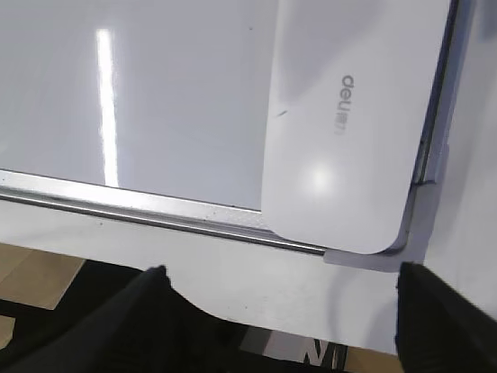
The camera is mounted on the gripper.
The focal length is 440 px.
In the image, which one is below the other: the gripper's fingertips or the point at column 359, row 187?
the gripper's fingertips
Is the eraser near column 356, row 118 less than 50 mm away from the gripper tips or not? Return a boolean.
false
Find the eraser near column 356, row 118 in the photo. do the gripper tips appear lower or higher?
lower
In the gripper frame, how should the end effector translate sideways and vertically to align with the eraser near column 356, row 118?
30 mm right and 31 mm up
